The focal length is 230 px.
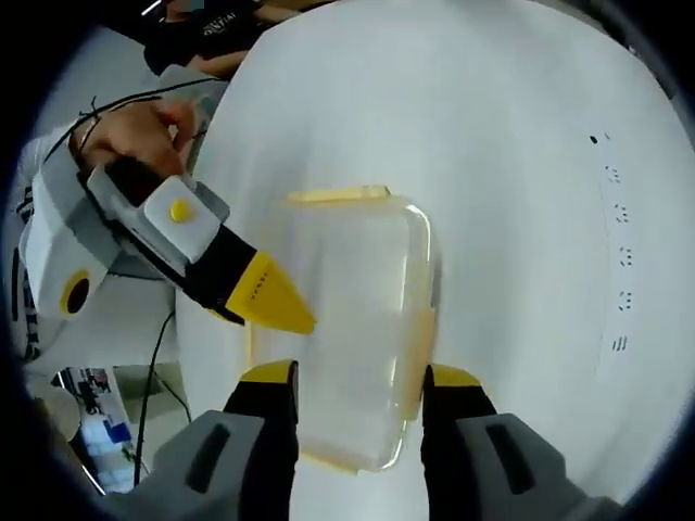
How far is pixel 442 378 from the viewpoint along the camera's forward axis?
85 millimetres

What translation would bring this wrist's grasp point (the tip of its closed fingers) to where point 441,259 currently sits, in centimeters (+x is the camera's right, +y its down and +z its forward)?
(5.5, -5.9, 4.3)

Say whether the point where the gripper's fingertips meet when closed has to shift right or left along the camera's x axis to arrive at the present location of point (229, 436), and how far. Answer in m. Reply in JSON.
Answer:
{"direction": "left", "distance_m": 0.047}

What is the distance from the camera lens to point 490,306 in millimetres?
154

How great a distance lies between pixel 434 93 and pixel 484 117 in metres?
0.058

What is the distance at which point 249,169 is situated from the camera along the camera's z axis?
25.3cm

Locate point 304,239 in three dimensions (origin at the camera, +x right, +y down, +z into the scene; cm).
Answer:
(-4.8, -2.3, 21.0)

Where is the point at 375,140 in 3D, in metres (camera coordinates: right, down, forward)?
(0.018, -0.119, 0.197)

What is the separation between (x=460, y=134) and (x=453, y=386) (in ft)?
0.656

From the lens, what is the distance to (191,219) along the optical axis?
0.072 meters

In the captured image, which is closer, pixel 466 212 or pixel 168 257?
pixel 168 257

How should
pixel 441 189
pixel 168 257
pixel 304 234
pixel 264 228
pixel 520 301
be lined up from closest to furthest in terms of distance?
1. pixel 168 257
2. pixel 520 301
3. pixel 441 189
4. pixel 304 234
5. pixel 264 228

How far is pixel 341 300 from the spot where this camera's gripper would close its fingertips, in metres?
0.076

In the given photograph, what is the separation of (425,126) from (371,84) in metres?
0.094

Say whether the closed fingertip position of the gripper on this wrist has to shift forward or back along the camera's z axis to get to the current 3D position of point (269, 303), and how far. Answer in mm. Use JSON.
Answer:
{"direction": "back", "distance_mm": 32}

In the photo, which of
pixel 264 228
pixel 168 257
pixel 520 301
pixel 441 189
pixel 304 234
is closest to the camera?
pixel 168 257

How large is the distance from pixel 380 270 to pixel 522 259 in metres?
0.118

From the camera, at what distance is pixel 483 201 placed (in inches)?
6.34

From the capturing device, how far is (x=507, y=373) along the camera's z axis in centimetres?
14.2

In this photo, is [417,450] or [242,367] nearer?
[417,450]

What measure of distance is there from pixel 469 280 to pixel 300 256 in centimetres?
14.8

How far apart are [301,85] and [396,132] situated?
0.586 feet

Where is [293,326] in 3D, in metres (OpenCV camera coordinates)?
(-0.031, 0.031, 0.108)

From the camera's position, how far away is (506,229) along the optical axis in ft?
0.503

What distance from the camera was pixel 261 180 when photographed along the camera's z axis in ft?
0.797

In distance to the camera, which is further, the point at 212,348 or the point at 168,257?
the point at 212,348

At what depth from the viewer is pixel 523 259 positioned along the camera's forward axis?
0.481ft
